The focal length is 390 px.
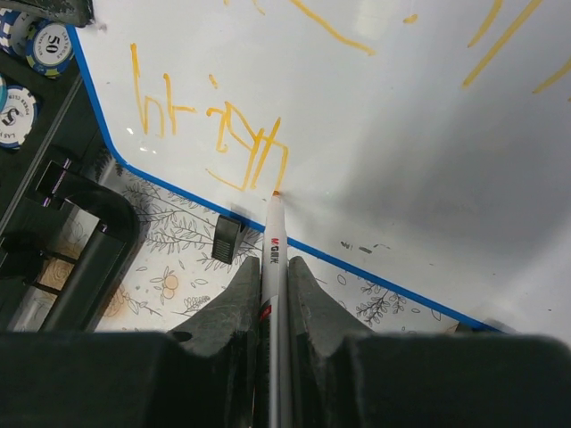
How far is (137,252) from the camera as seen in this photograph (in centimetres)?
26.8

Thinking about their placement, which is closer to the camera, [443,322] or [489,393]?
[489,393]

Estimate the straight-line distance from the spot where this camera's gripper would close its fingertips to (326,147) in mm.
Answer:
51

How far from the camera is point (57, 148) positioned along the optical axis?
230 millimetres

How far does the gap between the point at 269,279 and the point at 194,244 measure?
14.6 cm

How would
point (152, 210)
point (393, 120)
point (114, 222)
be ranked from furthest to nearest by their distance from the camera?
point (152, 210) → point (114, 222) → point (393, 120)

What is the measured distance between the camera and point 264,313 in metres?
0.110

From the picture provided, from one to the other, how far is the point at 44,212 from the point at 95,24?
13.9cm

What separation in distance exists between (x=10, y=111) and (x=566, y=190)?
0.290m

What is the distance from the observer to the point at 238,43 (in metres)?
0.138

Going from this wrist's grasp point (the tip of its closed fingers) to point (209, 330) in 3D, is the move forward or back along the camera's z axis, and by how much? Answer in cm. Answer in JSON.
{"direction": "back", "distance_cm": 7.1}

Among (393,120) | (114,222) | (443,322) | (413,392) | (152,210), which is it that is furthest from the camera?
(152,210)

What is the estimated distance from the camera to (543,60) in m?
0.099

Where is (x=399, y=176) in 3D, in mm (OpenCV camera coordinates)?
(43, -14, 147)

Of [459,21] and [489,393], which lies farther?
[459,21]

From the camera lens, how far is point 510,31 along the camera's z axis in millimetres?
98

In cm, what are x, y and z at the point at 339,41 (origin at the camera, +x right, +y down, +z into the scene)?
(1.7, -5.4, 12.0)

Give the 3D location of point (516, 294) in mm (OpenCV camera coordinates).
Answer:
(96, 34, 161)

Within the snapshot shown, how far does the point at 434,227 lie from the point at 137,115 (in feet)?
0.502

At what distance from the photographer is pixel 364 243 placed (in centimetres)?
18.7

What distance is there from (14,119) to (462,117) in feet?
0.834

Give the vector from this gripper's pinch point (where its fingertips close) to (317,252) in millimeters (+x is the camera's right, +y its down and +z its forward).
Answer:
(22, 1, 64)

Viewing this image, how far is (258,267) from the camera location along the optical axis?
0.131m

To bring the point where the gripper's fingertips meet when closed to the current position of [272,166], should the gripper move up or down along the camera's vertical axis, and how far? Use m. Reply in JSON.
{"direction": "up", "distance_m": 0.042}

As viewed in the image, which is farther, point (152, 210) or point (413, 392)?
point (152, 210)

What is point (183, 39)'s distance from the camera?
0.149 metres

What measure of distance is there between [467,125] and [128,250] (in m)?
0.217
